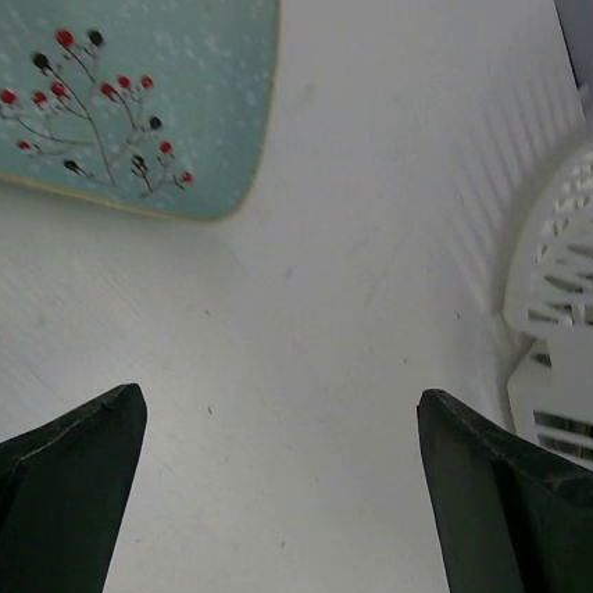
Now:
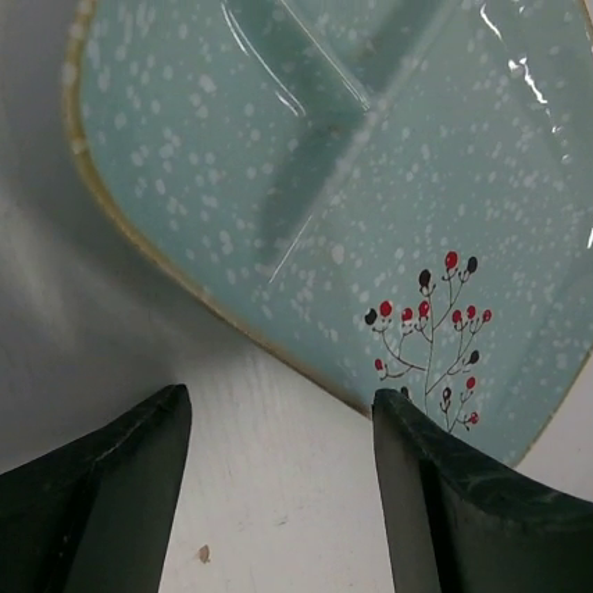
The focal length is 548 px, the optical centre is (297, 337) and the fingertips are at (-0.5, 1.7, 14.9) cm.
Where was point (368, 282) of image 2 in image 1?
out of view
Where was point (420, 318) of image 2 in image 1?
[59, 99]
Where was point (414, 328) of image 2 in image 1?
[57, 109]
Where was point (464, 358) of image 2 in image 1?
[142, 126]
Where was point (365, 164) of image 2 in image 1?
out of view
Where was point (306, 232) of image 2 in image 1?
out of view
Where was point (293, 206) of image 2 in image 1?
out of view
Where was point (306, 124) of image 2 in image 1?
out of view
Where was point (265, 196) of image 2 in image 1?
out of view
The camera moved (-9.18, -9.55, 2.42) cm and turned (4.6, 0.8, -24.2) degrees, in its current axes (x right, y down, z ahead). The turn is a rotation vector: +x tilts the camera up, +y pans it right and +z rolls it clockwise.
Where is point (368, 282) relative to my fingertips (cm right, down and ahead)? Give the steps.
In image 1: out of view, so can't triangulate
Depth ≈ 16.5 cm
Right of the camera = (x − centre x) × depth ÷ focal length = (368 − 297) × 16.5 ÷ 548 = 2.1 cm
Down from the camera = (y − centre y) × depth ÷ focal length = (282 − 337) × 16.5 ÷ 548 = -1.7 cm
From the fingertips = (right, down, depth) − fingertips = (2.1, -1.7, 16.5) − (-0.5, 1.7, 14.9) = (2.6, -3.4, 1.6) cm
Between the fingers? no
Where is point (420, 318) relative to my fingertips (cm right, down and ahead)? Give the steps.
In image 1: (59, 99)
Lens distortion: small
Without the rotation = (59, 99) rotated by (-4.6, -0.8, 24.2) degrees = (165, 73)
Disparity in x = 165 − 420 = -255 px
Pixels from centre = 165 − 297 = -132 px
Depth = (focal length × move right − pixels from centre × move ahead) ÷ disparity = (548 × (-9.18) − (-132) × 2.42) ÷ (-255) = (-5030.64 − (-319.44)) ÷ (-255) = -4711.2 ÷ (-255) = 18.5 cm
Right of the camera = (x − centre x) × depth ÷ focal length = (420 − 297) × 18.5 ÷ 548 = 4.2 cm
Down from the camera = (y − centre y) × depth ÷ focal length = (318 − 337) × 18.5 ÷ 548 = -0.6 cm
From the fingertips = (right, down, depth) − fingertips = (4.2, -0.6, 18.5) − (-0.5, 1.7, 14.9) = (4.7, -2.3, 3.6) cm
Between the fingers? no
